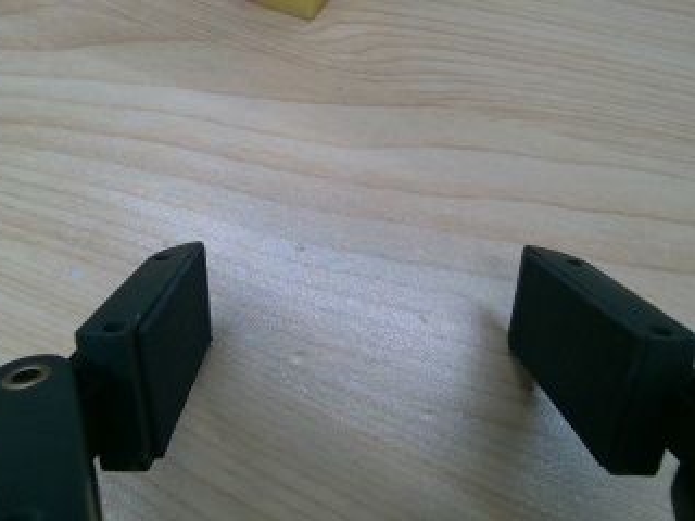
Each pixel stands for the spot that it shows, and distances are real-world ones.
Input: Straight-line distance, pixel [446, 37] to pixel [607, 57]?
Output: about 52 millimetres
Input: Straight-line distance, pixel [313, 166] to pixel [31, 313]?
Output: about 78 millimetres
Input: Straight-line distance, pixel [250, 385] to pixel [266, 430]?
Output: about 10 millimetres
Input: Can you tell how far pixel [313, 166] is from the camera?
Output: about 129 millimetres
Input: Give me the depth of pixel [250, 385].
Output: about 100 millimetres
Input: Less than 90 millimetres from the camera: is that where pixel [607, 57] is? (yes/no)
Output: no
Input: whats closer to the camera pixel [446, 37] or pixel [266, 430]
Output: pixel [266, 430]
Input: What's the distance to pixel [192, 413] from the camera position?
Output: about 97 millimetres
